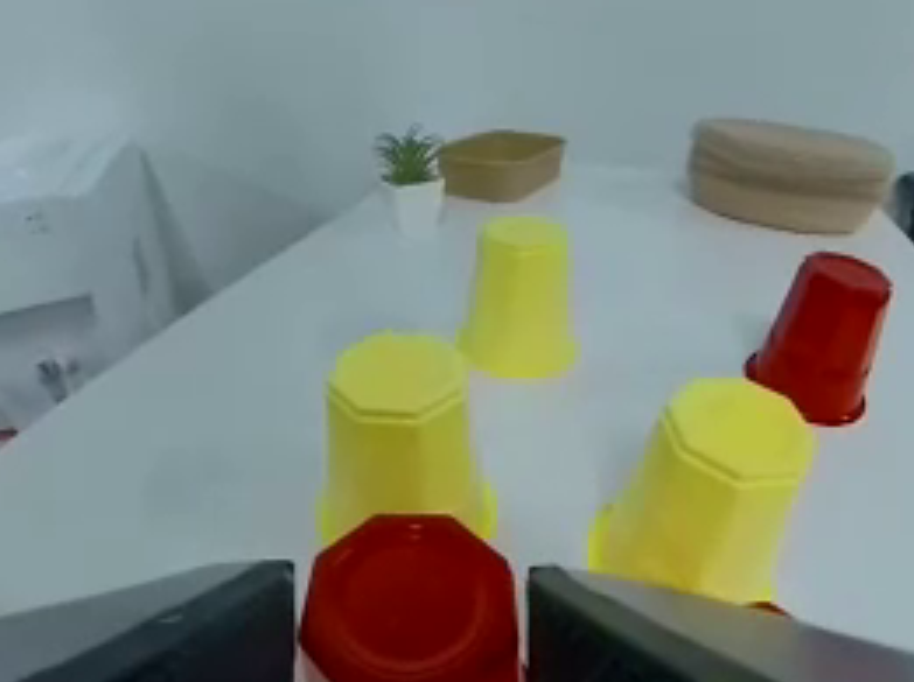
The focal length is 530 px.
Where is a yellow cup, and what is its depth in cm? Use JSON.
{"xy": [400, 456], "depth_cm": 16.7}
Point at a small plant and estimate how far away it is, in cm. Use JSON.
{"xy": [407, 155], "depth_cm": 48.8}
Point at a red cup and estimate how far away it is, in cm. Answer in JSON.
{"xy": [828, 323], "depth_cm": 23.1}
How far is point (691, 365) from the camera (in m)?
0.30
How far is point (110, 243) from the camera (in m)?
0.47
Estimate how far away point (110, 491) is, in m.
0.23
